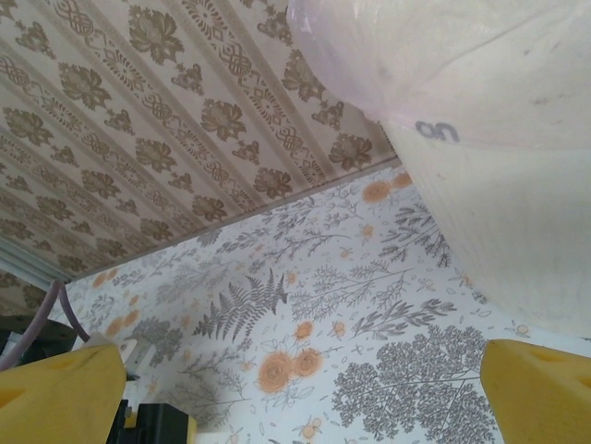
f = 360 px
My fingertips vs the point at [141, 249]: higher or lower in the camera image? Lower
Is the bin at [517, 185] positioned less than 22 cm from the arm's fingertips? Yep
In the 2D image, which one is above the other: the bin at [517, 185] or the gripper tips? The bin at [517, 185]
